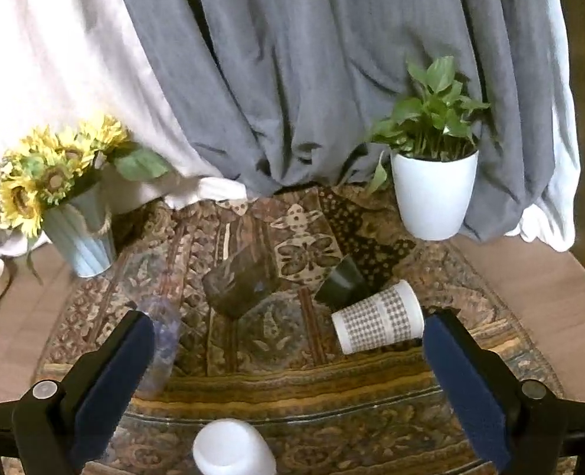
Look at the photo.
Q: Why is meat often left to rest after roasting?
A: So it keeps its juices
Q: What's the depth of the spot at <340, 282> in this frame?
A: 0.452 metres.
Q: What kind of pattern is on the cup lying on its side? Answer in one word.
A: Checked
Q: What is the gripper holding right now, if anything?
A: The gripper is open and is not holding anything.
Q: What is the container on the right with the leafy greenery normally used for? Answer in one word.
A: Planting
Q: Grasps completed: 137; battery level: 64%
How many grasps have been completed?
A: 137 grasps have been completed.
